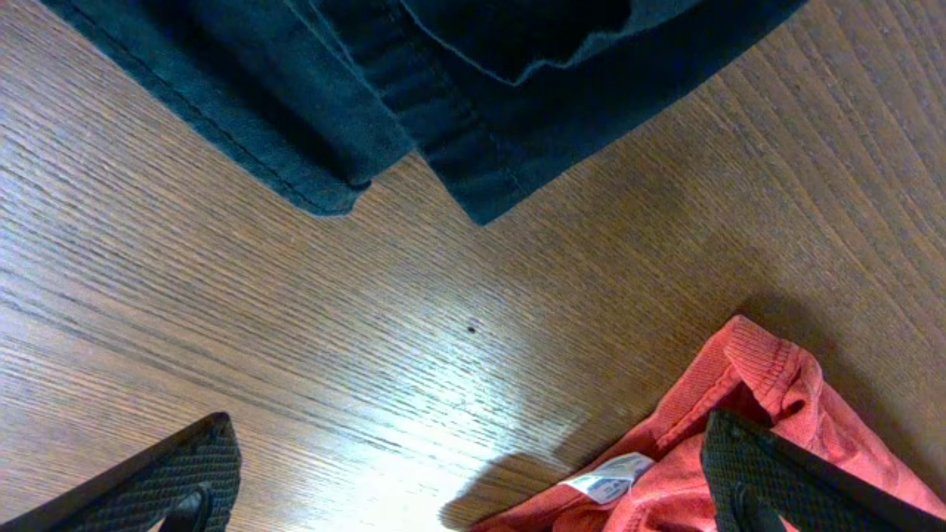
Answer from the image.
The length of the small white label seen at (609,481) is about 3.3 centimeters.
